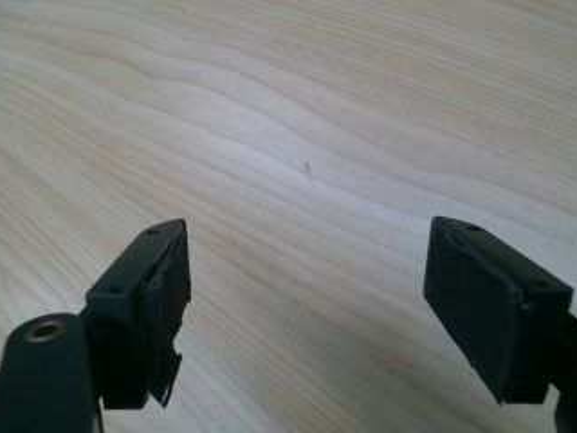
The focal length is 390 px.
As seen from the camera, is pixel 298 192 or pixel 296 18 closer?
pixel 298 192

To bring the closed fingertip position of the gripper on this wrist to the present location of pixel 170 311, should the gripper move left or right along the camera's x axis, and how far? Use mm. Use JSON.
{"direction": "left", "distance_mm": 29}

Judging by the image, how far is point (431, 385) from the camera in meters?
0.119

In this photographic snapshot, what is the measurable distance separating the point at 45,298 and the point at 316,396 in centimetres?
10.9

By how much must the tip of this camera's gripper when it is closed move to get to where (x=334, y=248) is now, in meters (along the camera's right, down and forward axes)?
(0.011, 0.005, 0.028)

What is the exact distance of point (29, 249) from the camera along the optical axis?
15.9 centimetres

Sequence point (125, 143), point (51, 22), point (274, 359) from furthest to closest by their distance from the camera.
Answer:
point (51, 22) > point (125, 143) > point (274, 359)

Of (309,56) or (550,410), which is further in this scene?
(309,56)

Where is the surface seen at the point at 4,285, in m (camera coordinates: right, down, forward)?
(-0.115, 0.028, 0.154)

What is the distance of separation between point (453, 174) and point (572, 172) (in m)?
0.039

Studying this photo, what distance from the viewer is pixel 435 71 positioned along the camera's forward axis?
165mm

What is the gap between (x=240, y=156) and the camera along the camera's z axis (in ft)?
0.531

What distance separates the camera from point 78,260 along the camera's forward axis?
0.504 feet

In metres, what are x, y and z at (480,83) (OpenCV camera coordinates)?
(0.077, -0.053, 0.159)

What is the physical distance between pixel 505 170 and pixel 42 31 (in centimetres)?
24.7

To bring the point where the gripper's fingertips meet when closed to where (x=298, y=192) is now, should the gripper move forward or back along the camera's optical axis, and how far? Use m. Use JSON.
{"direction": "forward", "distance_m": 0.039}

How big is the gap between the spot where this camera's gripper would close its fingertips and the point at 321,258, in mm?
29

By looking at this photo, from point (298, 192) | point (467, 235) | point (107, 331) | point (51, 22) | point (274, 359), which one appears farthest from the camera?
point (51, 22)

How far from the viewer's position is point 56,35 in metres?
0.213

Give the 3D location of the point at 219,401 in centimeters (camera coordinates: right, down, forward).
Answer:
(-2.2, 6.0, 12.5)

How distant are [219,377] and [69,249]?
0.270ft

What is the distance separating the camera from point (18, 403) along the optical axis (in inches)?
1.90

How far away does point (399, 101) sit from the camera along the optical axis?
0.161 meters

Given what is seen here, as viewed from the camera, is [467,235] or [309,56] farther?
[309,56]

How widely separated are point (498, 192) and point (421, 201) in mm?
27

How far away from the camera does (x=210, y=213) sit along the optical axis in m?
0.153

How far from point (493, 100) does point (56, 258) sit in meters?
0.185
